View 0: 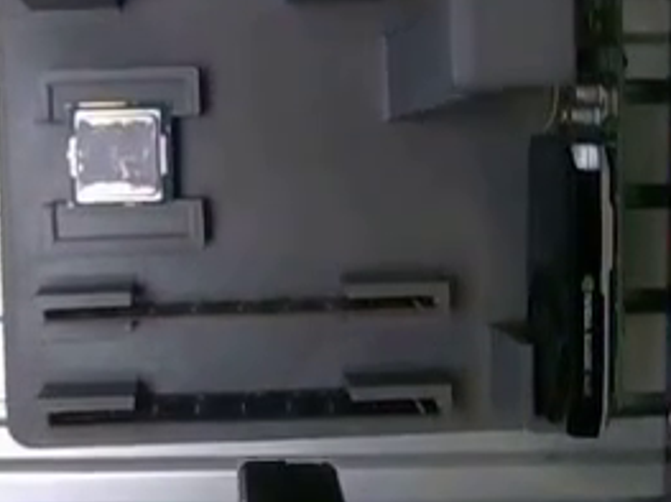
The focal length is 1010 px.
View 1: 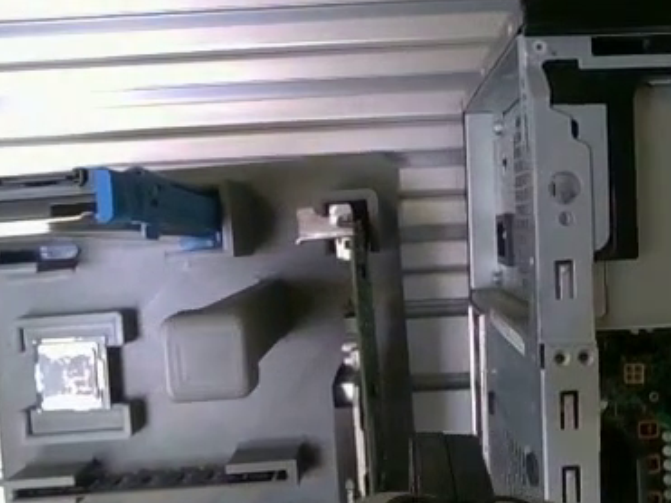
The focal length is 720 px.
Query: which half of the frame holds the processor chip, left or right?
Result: left
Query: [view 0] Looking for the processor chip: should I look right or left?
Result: left
